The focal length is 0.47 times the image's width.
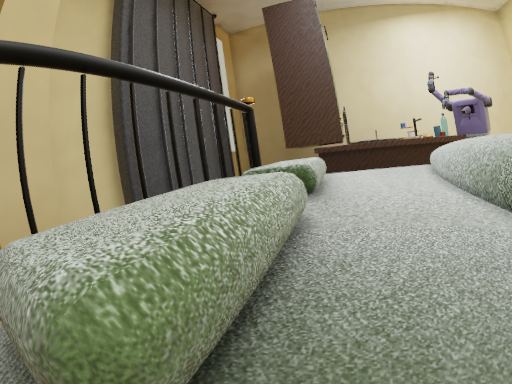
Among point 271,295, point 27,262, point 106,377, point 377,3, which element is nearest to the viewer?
point 106,377

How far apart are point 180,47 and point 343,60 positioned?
235.0 cm

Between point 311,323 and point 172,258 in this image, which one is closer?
point 172,258

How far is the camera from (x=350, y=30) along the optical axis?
2890 millimetres

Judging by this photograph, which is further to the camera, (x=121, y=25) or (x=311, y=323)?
(x=121, y=25)

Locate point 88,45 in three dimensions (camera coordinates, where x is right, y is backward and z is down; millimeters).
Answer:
(-1228, -1225, -1074)

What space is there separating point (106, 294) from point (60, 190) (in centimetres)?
148.5

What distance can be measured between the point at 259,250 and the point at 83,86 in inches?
25.53

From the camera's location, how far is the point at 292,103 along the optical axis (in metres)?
2.08

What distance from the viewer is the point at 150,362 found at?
9.9 cm

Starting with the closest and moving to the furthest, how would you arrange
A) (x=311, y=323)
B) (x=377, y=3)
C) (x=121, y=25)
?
1. (x=311, y=323)
2. (x=121, y=25)
3. (x=377, y=3)

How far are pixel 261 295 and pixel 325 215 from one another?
0.38 m

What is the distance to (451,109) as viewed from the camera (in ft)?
6.71

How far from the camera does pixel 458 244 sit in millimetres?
292

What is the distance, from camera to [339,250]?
0.39 metres

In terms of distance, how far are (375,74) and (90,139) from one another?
3.55m

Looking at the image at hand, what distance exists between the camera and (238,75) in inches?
143.08

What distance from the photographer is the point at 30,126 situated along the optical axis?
734 millimetres

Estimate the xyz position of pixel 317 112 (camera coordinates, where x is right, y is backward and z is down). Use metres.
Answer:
(0.549, -2.015, -0.709)

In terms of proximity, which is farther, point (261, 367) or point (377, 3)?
point (377, 3)

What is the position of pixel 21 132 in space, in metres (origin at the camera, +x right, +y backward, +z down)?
(-0.527, -0.343, -0.134)

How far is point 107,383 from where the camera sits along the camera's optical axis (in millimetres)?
77

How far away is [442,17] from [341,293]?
454.8 centimetres
